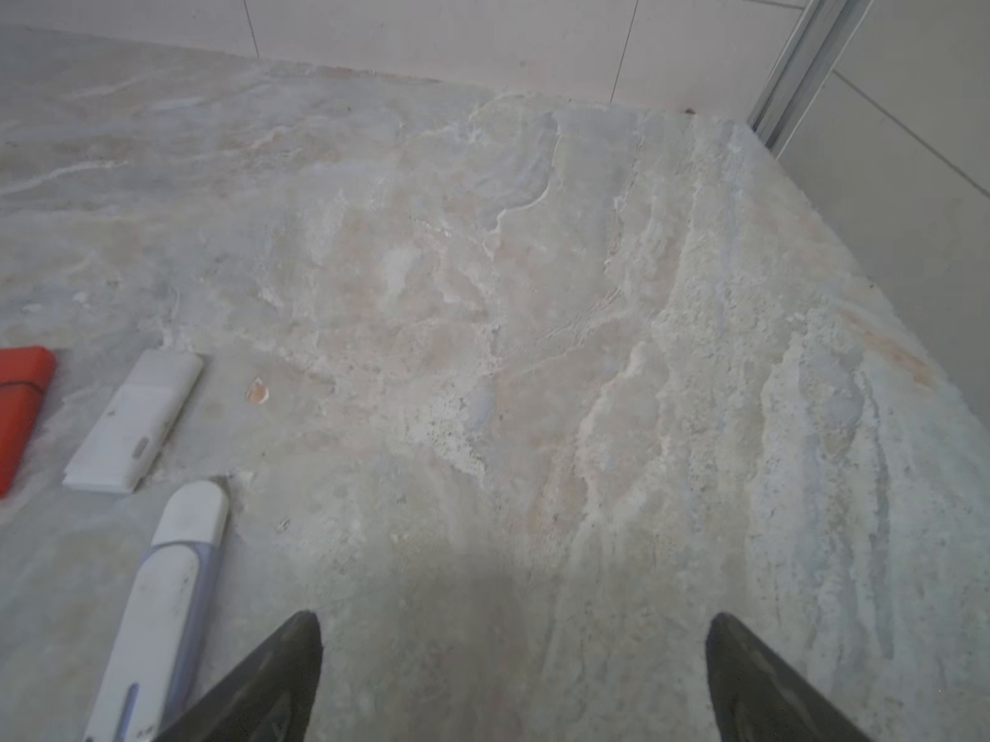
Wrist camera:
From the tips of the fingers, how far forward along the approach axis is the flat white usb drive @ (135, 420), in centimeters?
6.7 cm
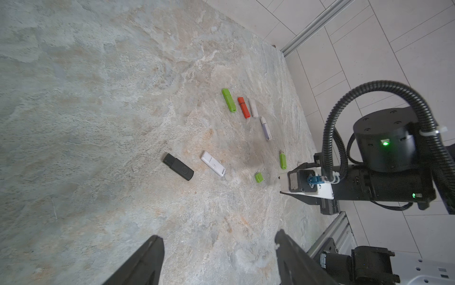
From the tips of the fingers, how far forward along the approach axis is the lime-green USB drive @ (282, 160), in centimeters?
33.1 cm
